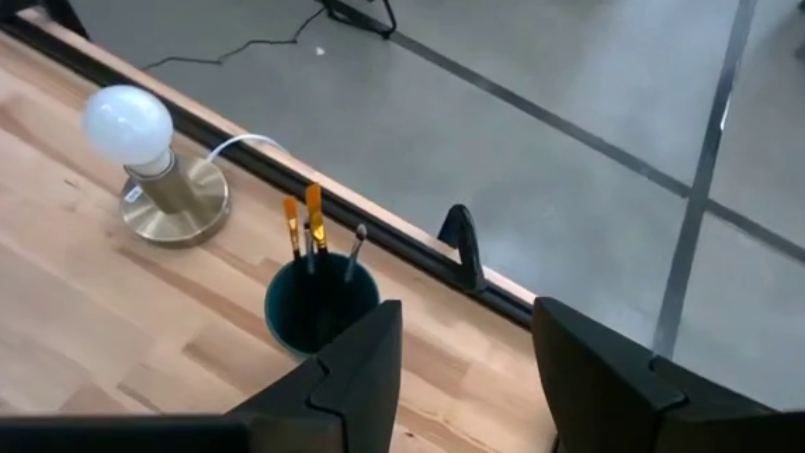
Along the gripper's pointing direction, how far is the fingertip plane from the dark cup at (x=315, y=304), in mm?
218 millimeters

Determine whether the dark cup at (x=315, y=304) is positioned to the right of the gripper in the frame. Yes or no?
no

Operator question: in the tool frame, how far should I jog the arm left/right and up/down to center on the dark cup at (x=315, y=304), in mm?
left by 102 millimeters; down by 119 millimeters

